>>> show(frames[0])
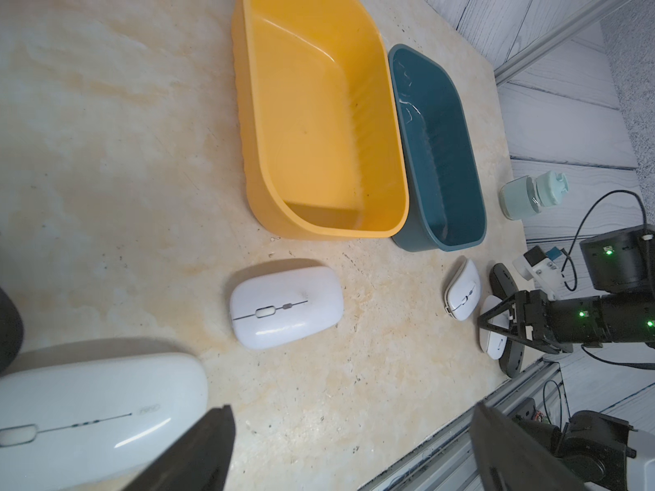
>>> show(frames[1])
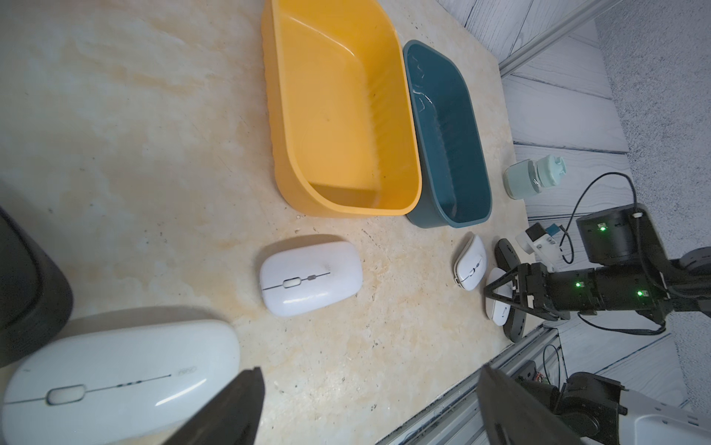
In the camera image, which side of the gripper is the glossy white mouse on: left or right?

Right

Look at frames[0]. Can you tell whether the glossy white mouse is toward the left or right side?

Right

